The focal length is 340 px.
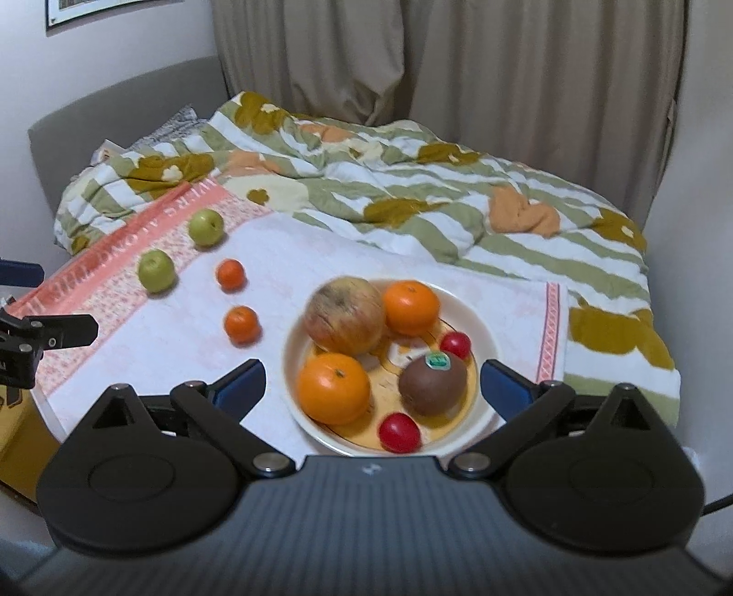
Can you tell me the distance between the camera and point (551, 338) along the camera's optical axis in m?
0.342

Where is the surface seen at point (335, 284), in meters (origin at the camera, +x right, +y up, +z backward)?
(-0.032, -0.003, -0.310)

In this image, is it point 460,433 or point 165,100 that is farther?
point 165,100

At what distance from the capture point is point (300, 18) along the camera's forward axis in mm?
1181

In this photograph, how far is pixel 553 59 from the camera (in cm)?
96.3

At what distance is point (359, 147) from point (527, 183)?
606mm

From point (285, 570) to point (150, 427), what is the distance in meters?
0.049

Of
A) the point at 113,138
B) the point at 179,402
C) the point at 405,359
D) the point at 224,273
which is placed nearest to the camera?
the point at 179,402

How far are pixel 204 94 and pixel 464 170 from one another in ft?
4.558

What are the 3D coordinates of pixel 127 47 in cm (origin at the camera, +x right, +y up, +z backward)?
(-110.7, 106.8, -97.7)

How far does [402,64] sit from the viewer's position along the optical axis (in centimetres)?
116.7

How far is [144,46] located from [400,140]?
4.340 ft

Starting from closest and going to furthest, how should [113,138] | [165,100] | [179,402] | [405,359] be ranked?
[179,402] < [405,359] < [113,138] < [165,100]

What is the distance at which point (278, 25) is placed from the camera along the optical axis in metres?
1.260

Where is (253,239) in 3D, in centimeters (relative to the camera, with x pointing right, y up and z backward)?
(-17.1, 6.2, -48.1)

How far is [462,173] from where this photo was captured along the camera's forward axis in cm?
107.8

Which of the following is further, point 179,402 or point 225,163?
point 225,163

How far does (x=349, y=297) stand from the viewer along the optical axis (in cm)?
29.5

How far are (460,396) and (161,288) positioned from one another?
0.373 metres

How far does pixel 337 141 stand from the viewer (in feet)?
3.872

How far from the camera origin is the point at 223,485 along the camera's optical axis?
1.83 inches

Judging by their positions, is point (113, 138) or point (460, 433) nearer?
point (460, 433)

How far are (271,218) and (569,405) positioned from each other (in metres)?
0.531
